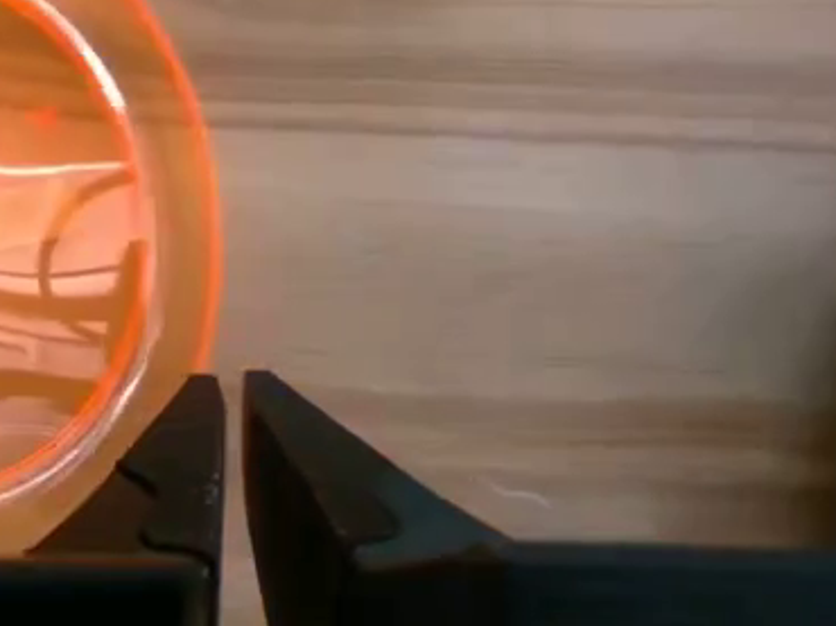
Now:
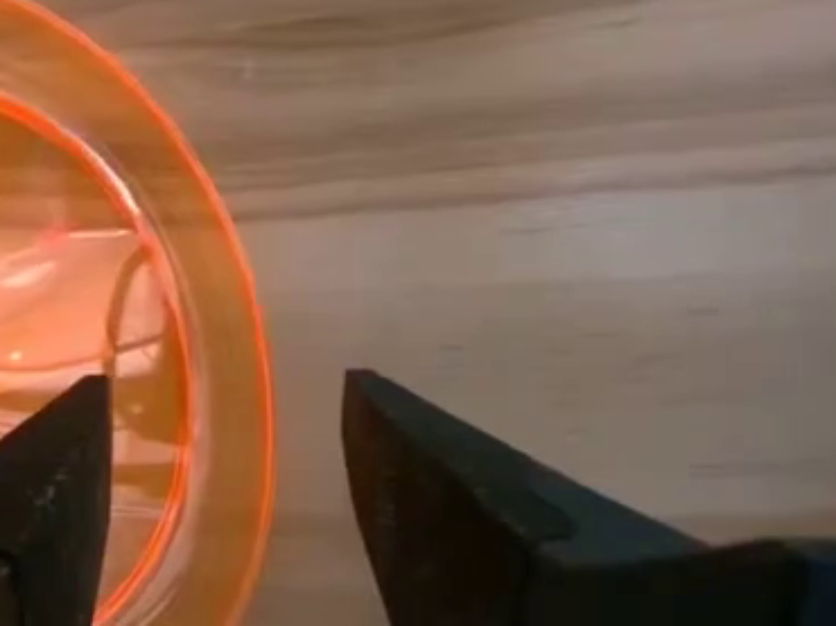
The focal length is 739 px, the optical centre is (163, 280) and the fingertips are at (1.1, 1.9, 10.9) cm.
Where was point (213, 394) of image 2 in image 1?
[170, 273]
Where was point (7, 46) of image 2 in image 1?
out of view
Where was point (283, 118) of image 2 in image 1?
[258, 42]
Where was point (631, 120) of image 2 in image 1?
[530, 84]
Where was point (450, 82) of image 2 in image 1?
[396, 31]
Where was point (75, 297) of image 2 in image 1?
[54, 176]
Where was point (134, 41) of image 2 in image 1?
out of view
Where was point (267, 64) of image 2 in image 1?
out of view
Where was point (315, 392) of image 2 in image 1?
[255, 277]
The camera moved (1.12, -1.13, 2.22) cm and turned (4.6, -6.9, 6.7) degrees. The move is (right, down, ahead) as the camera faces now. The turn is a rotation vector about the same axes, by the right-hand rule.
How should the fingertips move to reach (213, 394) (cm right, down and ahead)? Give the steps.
Match in image 1: (170, 273)
Lens distortion: small
With the camera's turn undone = (170, 273) rotated by (-4.6, 6.9, -6.7) degrees = (262, 327)
Shift in y = 327 - 394 = -67 px
Pixels from centre = 327 - 280 = 47 px
Depth = (focal length * move down - pixels from centre * move ahead) / shift = (739 * (-1.13) - 47 * 2.22) / (-67) = (-835.07 - 104.34) / (-67) = -939.41 / (-67) = 14.0 cm
Right of the camera = (x - centre x) * depth / focal length = (213 - 163) * 14.0 / 739 = 0.9 cm
Down from the camera = (y - centre y) * depth / focal length = (394 - 280) * 14.0 / 739 = 2.2 cm
Offset = (right, down, depth) - fingertips = (0.9, 2.2, 14.0) - (1.1, 1.9, 10.9) = (-0.2, 0.3, 3.1) cm
Would the fingertips close on that exact spot? no
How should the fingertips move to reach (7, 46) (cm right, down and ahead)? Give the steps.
Match in image 1: out of view, so can't triangulate
Depth by eye: about 14.2 cm
Right of the camera = (x - centre x) * depth / focal length = (7 - 163) * 14.2 / 739 = -3.0 cm
Down from the camera = (y - centre y) * depth / focal length = (46 - 280) * 14.2 / 739 = -4.5 cm
Offset = (right, down, depth) - fingertips = (-3.0, -4.5, 14.2) - (1.1, 1.9, 10.9) = (-4.1, -6.4, 3.3) cm
Would the fingertips close on that exact spot? no
